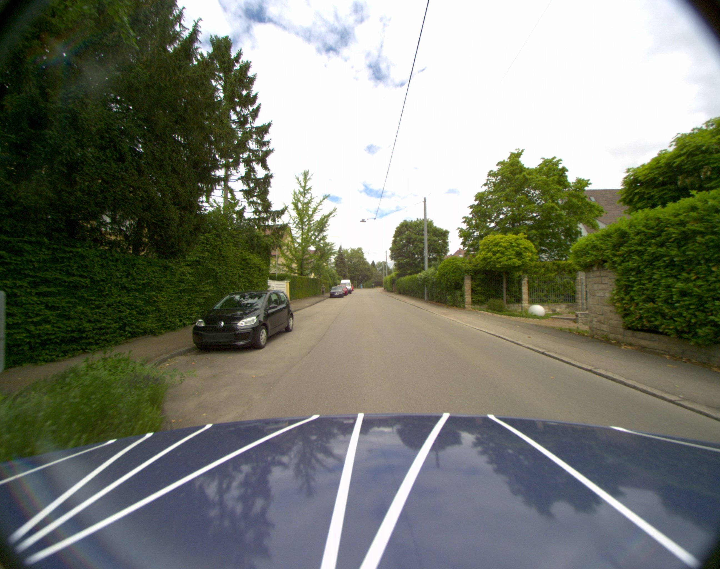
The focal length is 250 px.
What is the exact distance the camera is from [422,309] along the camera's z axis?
16480mm

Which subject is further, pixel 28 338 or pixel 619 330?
pixel 619 330

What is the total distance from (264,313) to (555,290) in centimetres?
1617

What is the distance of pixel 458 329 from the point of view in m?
9.20

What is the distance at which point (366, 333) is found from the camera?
8.57m

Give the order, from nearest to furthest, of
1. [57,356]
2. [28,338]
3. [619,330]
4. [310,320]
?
[28,338]
[57,356]
[619,330]
[310,320]

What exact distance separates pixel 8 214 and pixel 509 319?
14.2 meters

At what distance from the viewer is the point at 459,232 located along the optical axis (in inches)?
835

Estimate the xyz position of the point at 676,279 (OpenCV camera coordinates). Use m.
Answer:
(5.84, -0.15, 4.68)

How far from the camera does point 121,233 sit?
6206mm

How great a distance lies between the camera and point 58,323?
16.4 feet

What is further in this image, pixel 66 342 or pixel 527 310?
pixel 527 310

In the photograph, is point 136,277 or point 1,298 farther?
point 136,277

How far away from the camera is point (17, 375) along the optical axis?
451 cm

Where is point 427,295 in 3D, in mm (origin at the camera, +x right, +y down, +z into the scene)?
(5843, 732, 22204)

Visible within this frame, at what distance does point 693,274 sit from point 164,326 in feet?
40.6

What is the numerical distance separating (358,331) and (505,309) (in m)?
8.53

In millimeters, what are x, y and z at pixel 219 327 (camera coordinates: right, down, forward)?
(-3199, 901, 5709)

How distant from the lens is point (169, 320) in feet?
26.0

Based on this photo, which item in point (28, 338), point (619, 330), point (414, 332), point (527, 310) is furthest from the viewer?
point (527, 310)

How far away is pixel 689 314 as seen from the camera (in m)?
4.52

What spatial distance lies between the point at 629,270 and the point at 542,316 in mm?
9389

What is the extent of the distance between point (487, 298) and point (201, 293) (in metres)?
14.3
